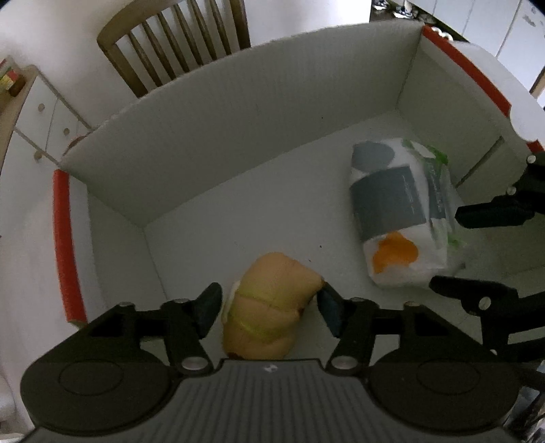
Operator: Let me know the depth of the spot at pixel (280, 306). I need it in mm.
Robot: 117 millimetres
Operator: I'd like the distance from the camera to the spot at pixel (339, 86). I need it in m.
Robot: 0.163 metres
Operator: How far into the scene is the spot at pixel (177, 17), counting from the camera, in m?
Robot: 0.548 metres
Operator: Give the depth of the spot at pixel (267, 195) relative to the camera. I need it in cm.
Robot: 20.6 centimetres
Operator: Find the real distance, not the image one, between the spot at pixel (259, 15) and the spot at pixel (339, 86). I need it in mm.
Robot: 851 millimetres
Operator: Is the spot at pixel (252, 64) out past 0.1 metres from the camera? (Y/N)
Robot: Y
